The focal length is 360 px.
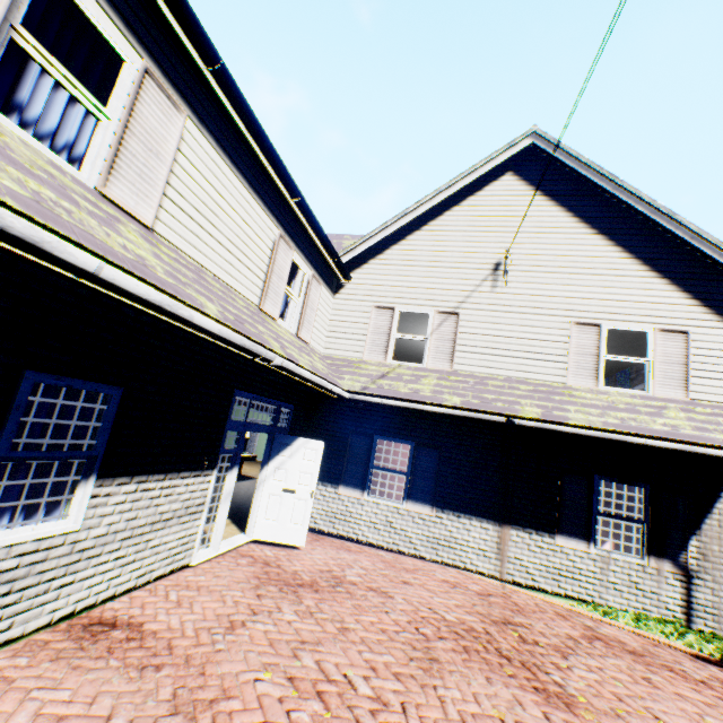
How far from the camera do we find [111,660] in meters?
3.56

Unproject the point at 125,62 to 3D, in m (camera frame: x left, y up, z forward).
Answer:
(2.55, 3.24, 3.92)

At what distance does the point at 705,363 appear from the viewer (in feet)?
26.1

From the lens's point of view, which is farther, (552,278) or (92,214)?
(552,278)

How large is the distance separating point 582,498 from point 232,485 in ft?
24.2

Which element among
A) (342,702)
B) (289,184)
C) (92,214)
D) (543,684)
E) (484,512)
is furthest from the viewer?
(484,512)

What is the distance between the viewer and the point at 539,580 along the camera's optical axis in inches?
306

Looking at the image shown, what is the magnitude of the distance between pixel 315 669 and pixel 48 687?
240 cm

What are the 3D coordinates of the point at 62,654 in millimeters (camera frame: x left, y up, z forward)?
(2920, -2865, 3533)

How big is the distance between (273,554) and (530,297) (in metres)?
8.39

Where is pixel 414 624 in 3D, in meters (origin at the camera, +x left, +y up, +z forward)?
(-0.77, -3.84, 5.29)

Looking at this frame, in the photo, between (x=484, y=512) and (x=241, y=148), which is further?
(x=484, y=512)

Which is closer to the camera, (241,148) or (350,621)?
(350,621)

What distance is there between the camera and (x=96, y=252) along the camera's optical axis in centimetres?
260

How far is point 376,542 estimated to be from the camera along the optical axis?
8727 millimetres

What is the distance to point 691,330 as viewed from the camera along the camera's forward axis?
26.8ft

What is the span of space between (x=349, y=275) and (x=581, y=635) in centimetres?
906

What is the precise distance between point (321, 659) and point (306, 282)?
7.08 m

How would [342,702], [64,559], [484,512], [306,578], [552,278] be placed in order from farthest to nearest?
[552,278], [484,512], [306,578], [64,559], [342,702]

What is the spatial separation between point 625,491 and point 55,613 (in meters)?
13.5

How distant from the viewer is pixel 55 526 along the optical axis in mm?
3795

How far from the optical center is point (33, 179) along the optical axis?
8.68 feet

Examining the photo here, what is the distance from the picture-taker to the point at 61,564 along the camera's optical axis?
3893mm
